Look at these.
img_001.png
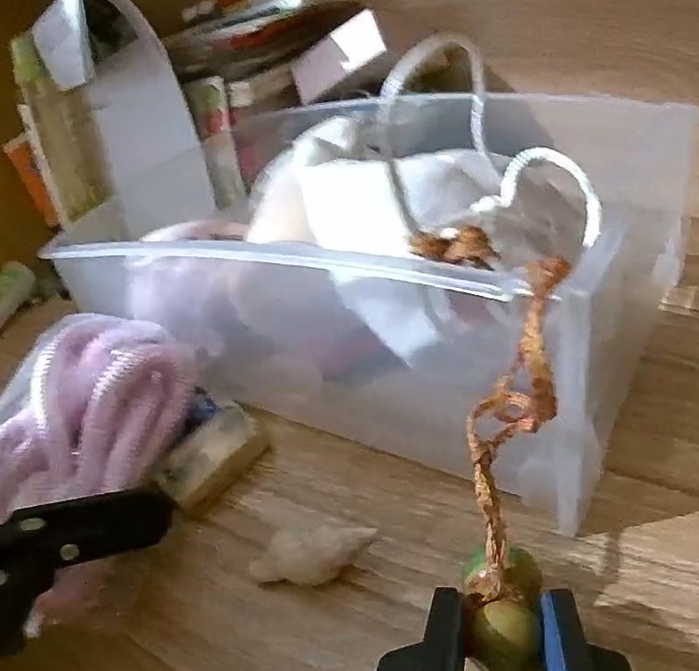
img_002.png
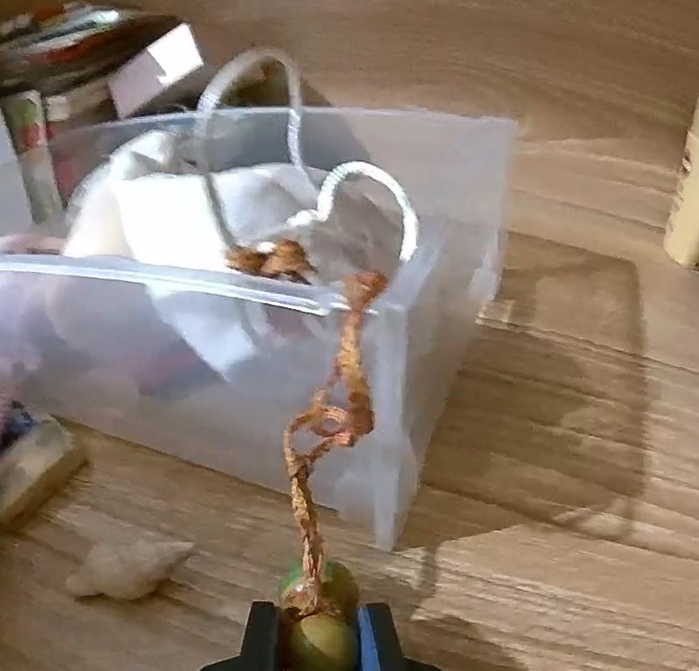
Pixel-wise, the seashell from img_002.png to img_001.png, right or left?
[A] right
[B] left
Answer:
A
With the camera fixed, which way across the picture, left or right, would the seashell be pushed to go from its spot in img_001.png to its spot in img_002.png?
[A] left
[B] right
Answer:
A
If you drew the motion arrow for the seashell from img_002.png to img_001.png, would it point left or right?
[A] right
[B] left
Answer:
A
